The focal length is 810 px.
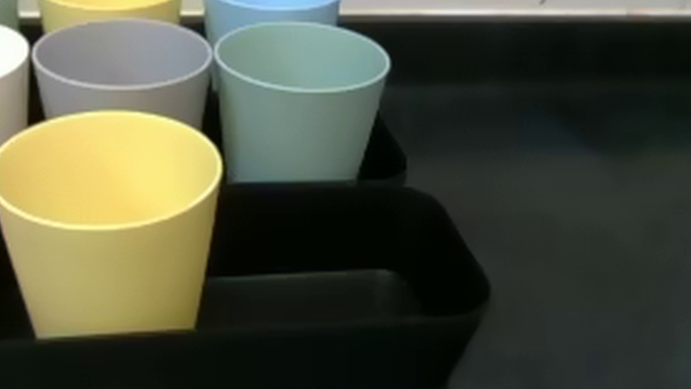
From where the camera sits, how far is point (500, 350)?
0.335 meters

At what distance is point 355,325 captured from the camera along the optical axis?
275 mm

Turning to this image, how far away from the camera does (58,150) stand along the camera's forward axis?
0.281m

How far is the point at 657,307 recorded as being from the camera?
37.1 centimetres

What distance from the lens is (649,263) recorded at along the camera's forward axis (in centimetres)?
40.0

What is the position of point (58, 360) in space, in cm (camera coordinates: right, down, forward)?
(-9.3, 5.4, 25.3)

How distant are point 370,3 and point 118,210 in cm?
25.8

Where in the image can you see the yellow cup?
(103, 218)

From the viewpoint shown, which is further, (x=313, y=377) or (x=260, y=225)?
(x=260, y=225)

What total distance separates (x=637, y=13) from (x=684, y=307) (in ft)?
0.830

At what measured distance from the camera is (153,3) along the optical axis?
1.290 ft

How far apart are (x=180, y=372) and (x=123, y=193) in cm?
7.2

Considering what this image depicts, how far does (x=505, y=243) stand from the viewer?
1.312 feet

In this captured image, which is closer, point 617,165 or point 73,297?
point 73,297

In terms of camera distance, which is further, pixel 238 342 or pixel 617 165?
pixel 617 165

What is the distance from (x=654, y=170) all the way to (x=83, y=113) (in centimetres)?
32.1

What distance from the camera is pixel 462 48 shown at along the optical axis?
518mm

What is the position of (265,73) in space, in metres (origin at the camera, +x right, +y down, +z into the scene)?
(-0.038, -0.057, 0.379)
